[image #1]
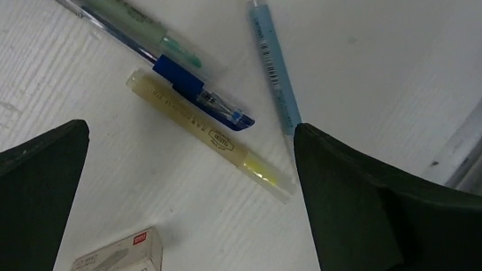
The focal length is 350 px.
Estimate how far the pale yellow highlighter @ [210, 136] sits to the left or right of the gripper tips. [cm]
1.0 cm right
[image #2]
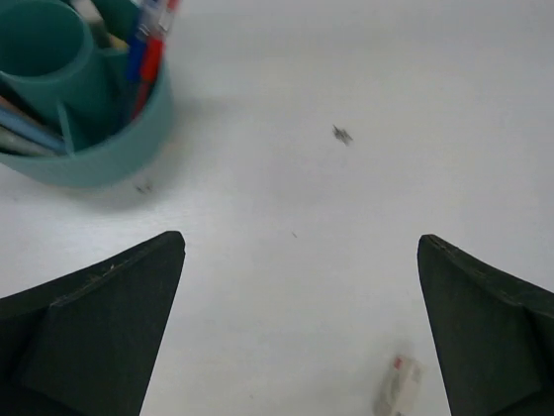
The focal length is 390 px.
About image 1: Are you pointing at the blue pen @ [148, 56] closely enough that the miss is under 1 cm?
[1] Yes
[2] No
2
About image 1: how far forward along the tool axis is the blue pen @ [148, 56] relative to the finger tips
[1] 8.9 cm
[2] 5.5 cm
2
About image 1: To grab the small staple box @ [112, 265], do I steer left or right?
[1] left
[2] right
1
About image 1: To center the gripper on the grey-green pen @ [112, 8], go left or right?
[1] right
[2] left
2
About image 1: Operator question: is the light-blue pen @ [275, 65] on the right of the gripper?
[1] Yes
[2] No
1
